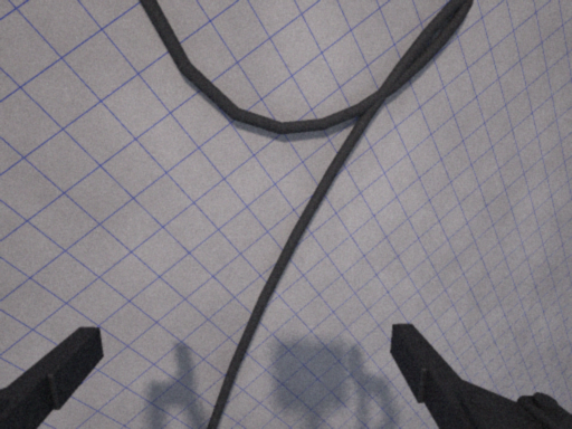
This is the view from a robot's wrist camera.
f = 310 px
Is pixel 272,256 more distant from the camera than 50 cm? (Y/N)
N
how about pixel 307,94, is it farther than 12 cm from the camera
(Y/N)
Y
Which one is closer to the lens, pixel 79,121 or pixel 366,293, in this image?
pixel 79,121
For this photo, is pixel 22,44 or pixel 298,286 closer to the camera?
pixel 22,44
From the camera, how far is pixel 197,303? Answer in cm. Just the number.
18.2
